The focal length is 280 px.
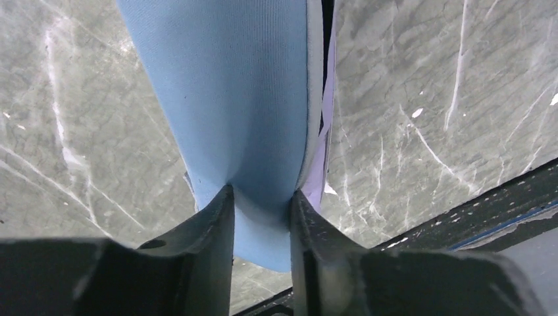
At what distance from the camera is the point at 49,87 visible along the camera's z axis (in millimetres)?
155

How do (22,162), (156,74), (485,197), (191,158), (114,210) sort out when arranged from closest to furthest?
(156,74)
(191,158)
(22,162)
(114,210)
(485,197)

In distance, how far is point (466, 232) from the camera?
0.31 meters

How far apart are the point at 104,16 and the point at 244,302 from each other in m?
0.33

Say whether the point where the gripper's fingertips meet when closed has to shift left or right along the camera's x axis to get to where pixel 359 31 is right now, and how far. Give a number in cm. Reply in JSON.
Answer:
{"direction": "right", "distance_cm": 5.1}

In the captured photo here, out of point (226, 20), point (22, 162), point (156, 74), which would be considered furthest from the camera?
point (22, 162)

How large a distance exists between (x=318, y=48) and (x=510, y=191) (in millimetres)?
269

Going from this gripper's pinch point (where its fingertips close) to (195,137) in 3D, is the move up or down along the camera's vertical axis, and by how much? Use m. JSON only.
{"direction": "up", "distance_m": 0.028}

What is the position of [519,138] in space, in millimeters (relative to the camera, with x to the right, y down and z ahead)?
(194, -17, 226)

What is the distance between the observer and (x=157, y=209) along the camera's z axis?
22.6cm

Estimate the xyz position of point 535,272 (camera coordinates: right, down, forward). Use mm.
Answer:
(360, 157, 393)

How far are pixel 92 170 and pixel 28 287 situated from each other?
19.2cm

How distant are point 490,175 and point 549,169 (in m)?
0.06

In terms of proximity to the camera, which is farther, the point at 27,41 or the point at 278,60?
the point at 27,41

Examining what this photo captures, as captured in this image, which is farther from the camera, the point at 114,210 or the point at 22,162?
the point at 114,210

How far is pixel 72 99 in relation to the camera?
0.529ft

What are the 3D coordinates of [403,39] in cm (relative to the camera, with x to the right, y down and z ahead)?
(7.3, -7.0, 16.3)

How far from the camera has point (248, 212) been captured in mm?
157

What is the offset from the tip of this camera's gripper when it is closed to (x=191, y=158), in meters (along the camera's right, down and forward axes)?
(-0.041, -0.018, 0.006)

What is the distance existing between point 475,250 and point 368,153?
21.8cm

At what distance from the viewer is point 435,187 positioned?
0.831 ft

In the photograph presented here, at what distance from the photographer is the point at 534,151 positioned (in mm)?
238

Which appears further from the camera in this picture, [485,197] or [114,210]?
[485,197]

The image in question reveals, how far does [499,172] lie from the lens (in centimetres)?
25.0

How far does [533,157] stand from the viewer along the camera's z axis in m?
0.24

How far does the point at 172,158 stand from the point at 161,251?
0.455 ft

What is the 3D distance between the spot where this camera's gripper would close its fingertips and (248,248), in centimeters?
4.6
